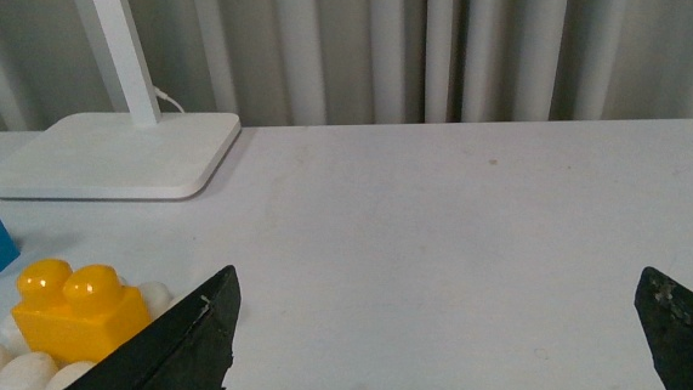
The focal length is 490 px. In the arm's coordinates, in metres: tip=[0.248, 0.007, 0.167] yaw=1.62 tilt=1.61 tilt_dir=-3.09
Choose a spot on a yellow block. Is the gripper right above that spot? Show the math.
Yellow block: pixel (74, 316)
Going straight down, the gripper lands: below the image
Gap right in the image ≈ -0.173 m
Gap up in the image ≈ 0.104 m
Image right, in the arm's axes = (cos(yaw), sin(yaw)) = (cos(1.62), sin(1.62)) = (-0.049, 0.999)
Image up, in the arm's axes = (-sin(yaw), cos(yaw)) = (-0.999, -0.049)
Move = gap right * image right + gap up * image up = -0.173 * (-0.049, 0.999) + 0.104 * (-0.999, -0.049) = (-0.095, -0.178) m
New position = tip + move = (0.248, 0.007) + (-0.095, -0.178) = (0.153, -0.171) m
Length of the move = sqrt((-0.095)^2 + (-0.178)^2) = 0.202 m
Lined up (within 0.02 m)? 0.202 >= 0.02, so no
